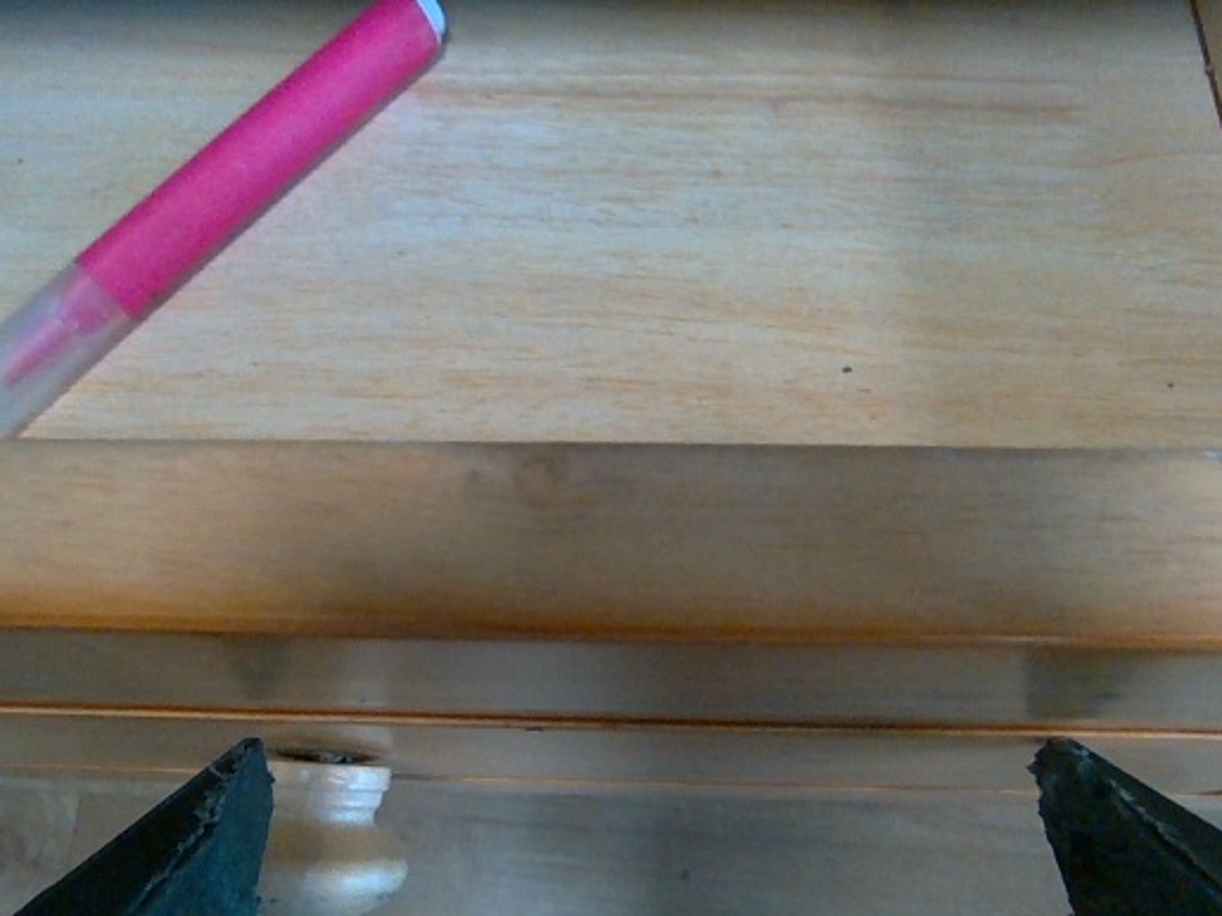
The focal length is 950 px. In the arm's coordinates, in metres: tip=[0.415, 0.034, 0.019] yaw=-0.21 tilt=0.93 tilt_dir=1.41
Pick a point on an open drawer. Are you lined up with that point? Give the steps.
Open drawer: pixel (561, 542)
Going straight down, the gripper lands at: (636, 762)
Offset right in the picture: about -0.006 m
Offset up in the picture: about 0.010 m
Picture right, in the arm's axes = (cos(yaw), sin(yaw)) = (cos(-0.21), sin(-0.21)) = (0.978, -0.208)
Picture up, in the arm's axes = (-sin(yaw), cos(yaw)) = (0.208, 0.978)
Move = offset right * picture right + offset up * picture up = -0.006 * (0.978, -0.208) + 0.010 * (0.208, 0.978) = (-0.004, 0.011) m
Target = tip + move = (0.415, 0.034) + (-0.004, 0.011) = (0.411, 0.045) m
Distance to move = sqrt((-0.004)^2 + 0.011^2) = 0.012 m
Lined up (within 0.02 m)? 0.012 < 0.02, so yes
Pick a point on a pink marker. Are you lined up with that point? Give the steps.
Pink marker: pixel (193, 207)
Going straight down, the gripper lands at: (636, 762)
Offset right in the picture: about -0.087 m
Offset up in the picture: about 0.120 m
Picture right, in the arm's axes = (cos(yaw), sin(yaw)) = (cos(-0.21), sin(-0.21)) = (0.978, -0.208)
Picture up, in the arm's axes = (-sin(yaw), cos(yaw)) = (0.208, 0.978)
Move = offset right * picture right + offset up * picture up = -0.087 * (0.978, -0.208) + 0.120 * (0.208, 0.978) = (-0.060, 0.135) m
Target = tip + move = (0.415, 0.034) + (-0.060, 0.135) = (0.355, 0.169) m
Distance to move = sqrt((-0.060)^2 + 0.135^2) = 0.148 m
Lined up (within 0.02 m)? 0.148 >= 0.02, so no
